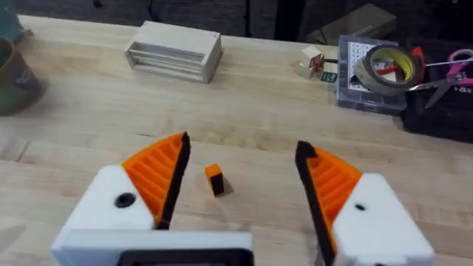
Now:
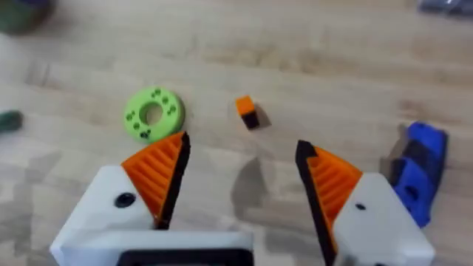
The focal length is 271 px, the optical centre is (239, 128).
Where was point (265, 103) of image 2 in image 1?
[228, 174]
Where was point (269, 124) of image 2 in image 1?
[232, 191]
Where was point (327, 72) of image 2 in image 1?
[276, 148]
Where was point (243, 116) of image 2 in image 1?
[211, 179]
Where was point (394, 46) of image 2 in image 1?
[323, 130]
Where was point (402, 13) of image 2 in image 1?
[326, 107]
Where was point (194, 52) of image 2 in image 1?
[168, 132]
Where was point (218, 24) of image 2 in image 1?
[189, 111]
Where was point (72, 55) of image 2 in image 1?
[52, 134]
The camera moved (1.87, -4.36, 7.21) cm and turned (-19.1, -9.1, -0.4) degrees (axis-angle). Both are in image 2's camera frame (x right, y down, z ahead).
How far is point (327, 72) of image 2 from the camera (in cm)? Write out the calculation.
Match in image 1: (276, 148)
Lens distortion: small
Without the rotation = (276, 148) rotated by (19.1, 9.1, 0.4) degrees = (324, 55)
Parallax in y = 55 - 72 = -17 px
Pixels from centre = 55 - 128 = -73 px
Depth = (focal length * move down - pixels from centre * move ahead) / parallax = (271 * (-4.36) - (-73) * 7.21) / (-17) = (-1181.56 - (-526.33)) / (-17) = -655.23 / (-17) = 38.5 cm
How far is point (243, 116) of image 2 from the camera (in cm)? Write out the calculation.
Match in image 1: (211, 179)
Lens distortion: small
Without the rotation = (211, 179) rotated by (19.1, 9.1, 0.4) degrees = (255, 88)
Parallax in y = 88 - 116 = -28 px
Pixels from centre = 88 - 128 = -40 px
Depth = (focal length * move down - pixels from centre * move ahead) / parallax = (271 * (-4.36) - (-40) * 7.21) / (-28) = (-1181.56 - (-288.4)) / (-28) = -893.16 / (-28) = 31.9 cm
